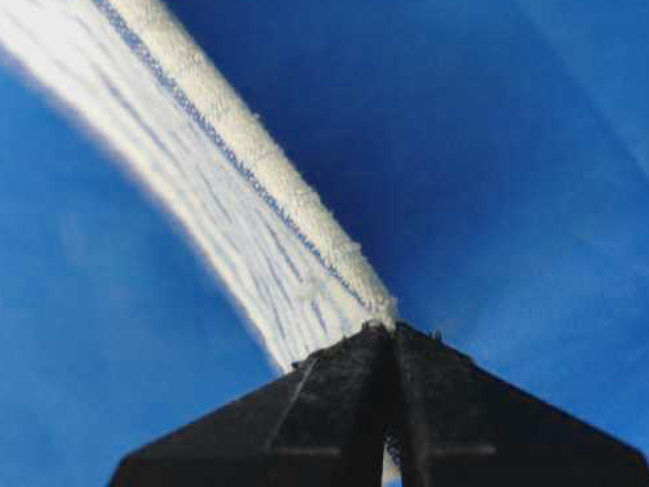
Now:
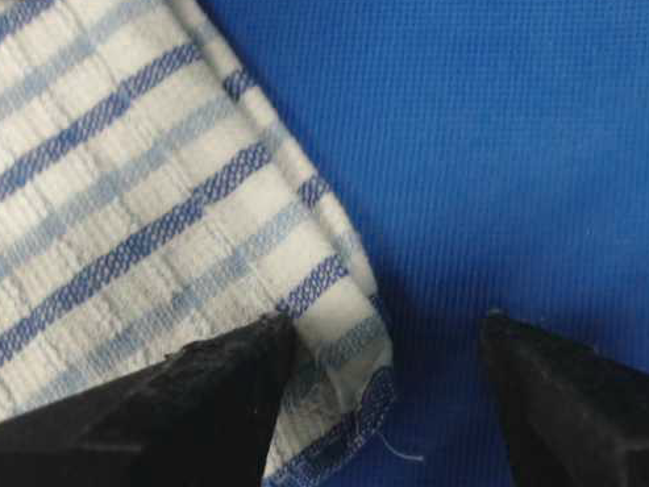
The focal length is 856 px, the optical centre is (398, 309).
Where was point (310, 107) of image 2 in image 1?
out of view
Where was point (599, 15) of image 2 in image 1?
out of view
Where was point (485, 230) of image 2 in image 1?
out of view
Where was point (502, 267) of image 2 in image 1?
out of view
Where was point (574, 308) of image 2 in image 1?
out of view
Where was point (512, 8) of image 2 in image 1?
out of view
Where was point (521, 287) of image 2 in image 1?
out of view
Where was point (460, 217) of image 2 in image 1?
out of view
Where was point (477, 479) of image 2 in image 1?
out of view
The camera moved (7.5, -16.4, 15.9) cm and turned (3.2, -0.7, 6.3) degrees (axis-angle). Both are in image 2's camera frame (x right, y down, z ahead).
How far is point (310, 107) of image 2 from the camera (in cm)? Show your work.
In image 1: out of view, so can't triangulate
Estimated depth ≈ 17.9 cm
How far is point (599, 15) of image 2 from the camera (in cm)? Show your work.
In image 1: out of view, so can't triangulate
Estimated depth ≈ 17.9 cm
